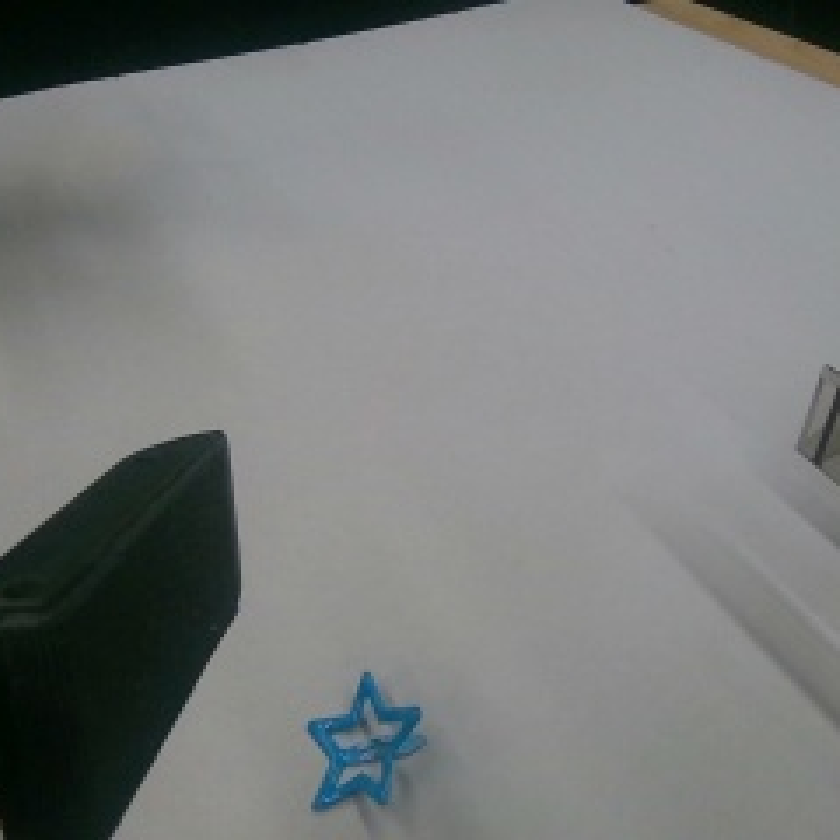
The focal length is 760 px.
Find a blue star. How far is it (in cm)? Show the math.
Pixel: (383, 743)
Endpoints: (364, 673), (370, 792)
Apparent size = √((370 − 364)² + (792 − 673)²) = 119 px
Actual size ≈ 2.7 cm
Depth = focal length × actual size ÷ apparent size = 760 × 2.7 ÷ 119 = 17.2 cm
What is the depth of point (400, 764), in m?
0.18
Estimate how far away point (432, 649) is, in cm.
19.8
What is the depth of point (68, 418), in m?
0.26
